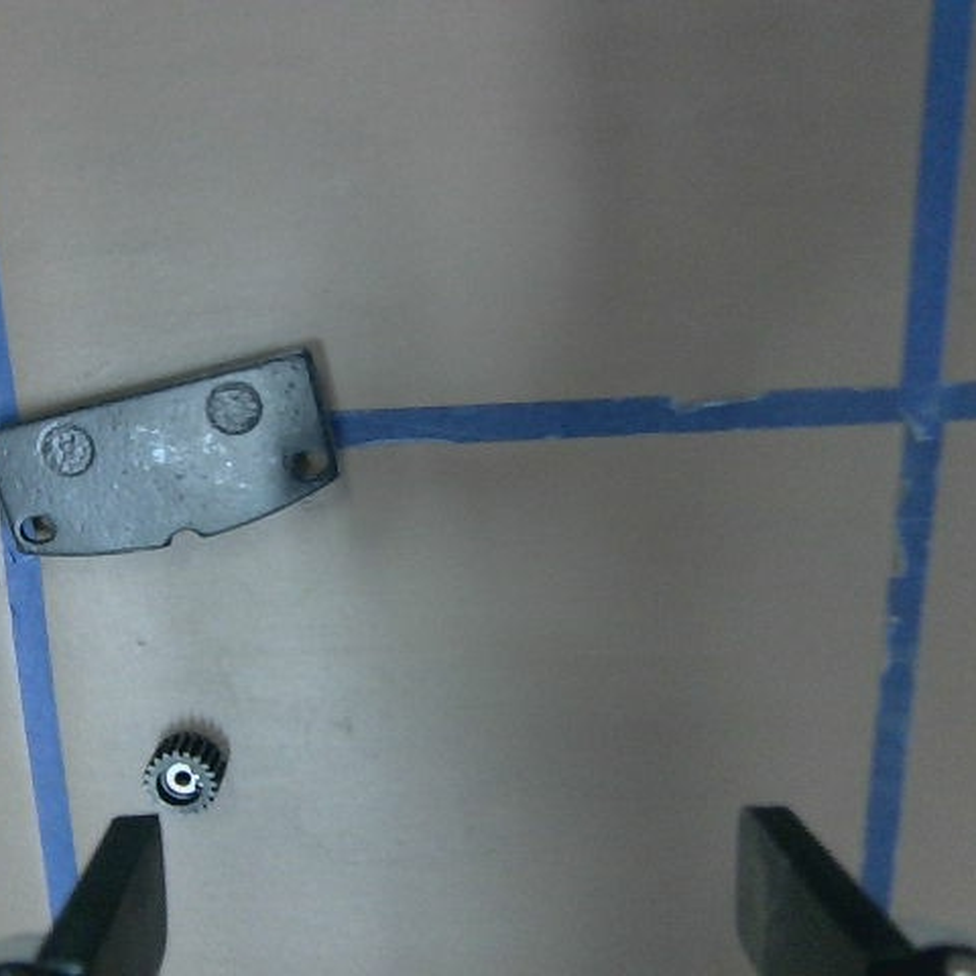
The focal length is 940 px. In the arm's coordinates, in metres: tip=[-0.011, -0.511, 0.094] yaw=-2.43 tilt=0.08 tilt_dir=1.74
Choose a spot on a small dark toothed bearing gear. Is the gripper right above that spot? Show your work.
Small dark toothed bearing gear: at (188, 763)
Where the gripper would land: (433, 632)
Gap right in the picture ≈ -0.069 m
Gap up in the picture ≈ -0.036 m
Picture right, in the arm's axes = (cos(yaw), sin(yaw)) = (cos(-2.43), sin(-2.43)) = (-0.757, -0.653)
Picture up, in the arm's axes = (-sin(yaw), cos(yaw)) = (0.653, -0.757)
Move = gap right × picture right + gap up × picture up = -0.069 × (-0.757, -0.653) + (-0.036) × (0.653, -0.757) = (0.029, 0.072) m
New position = tip + move = (-0.011, -0.511) + (0.029, 0.072) = (0.018, -0.439) m
Length of the move = √(0.029² + 0.072²) = 0.078 m
Lined up (within 0.02 m)? 0.078 ≥ 0.02, so no
